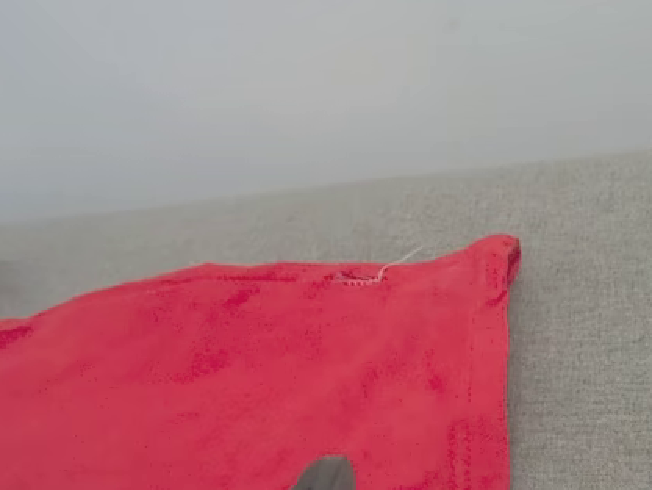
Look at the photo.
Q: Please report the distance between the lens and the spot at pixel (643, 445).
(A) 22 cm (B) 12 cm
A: (A) 22 cm
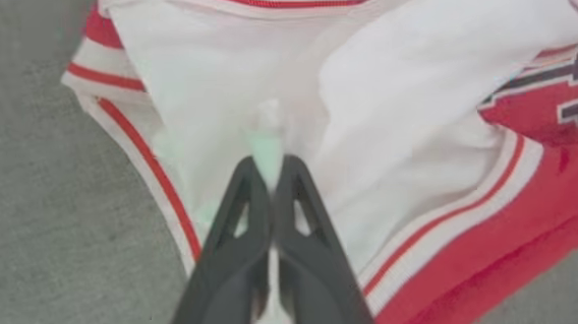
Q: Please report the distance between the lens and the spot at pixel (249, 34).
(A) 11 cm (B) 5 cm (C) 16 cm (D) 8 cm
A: (C) 16 cm
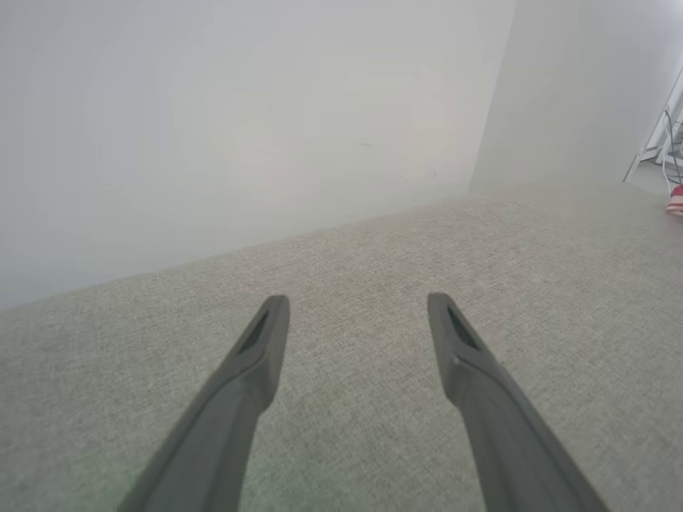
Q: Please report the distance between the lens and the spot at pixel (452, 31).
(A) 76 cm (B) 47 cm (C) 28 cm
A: (B) 47 cm
